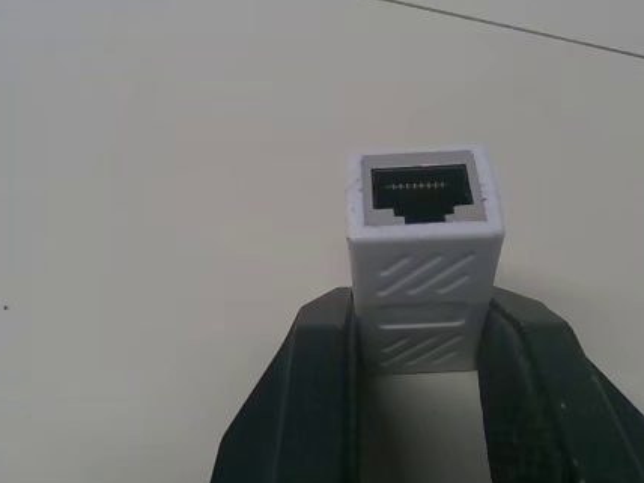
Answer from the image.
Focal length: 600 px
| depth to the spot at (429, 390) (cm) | 9.3 |
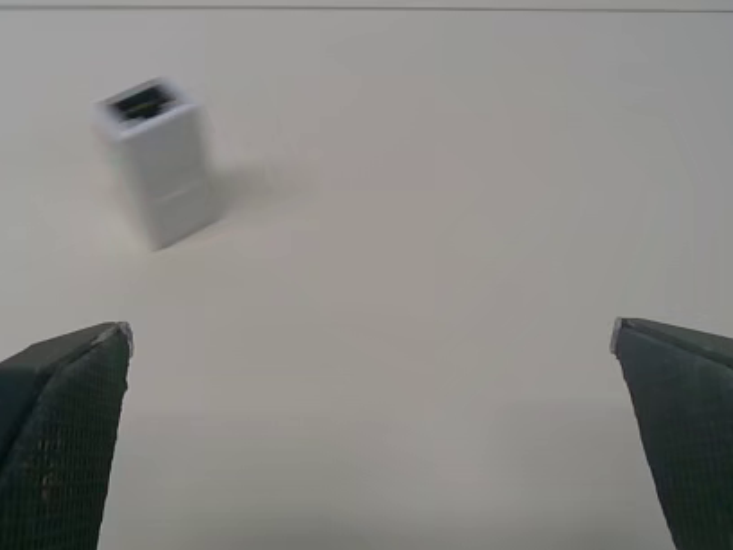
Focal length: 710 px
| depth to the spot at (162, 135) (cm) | 14.2 |
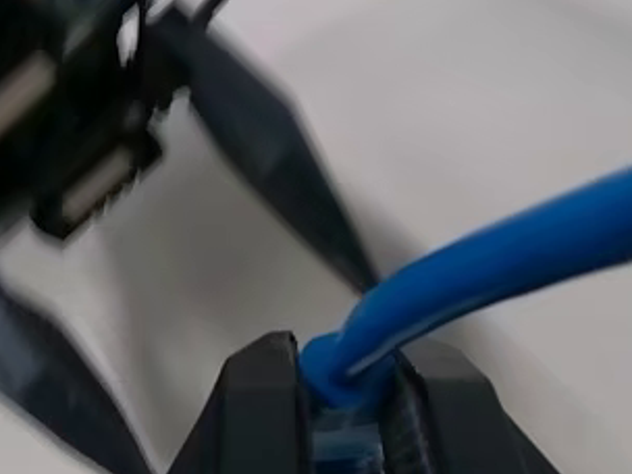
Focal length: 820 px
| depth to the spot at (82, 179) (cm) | 17.1 |
